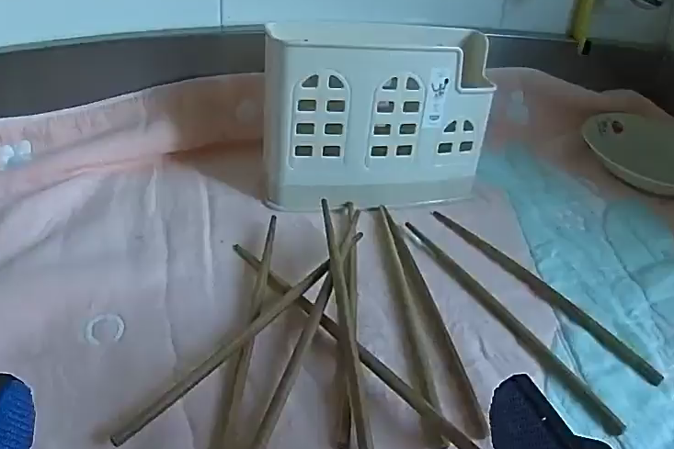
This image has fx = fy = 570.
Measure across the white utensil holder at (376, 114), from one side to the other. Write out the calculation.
Physical size ≈ 15.5 cm
Edges: (378, 25), (378, 205)
Apparent size = 205 - 25 = 180 px
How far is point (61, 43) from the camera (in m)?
0.494
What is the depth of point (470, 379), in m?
0.314
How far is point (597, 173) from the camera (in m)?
0.550
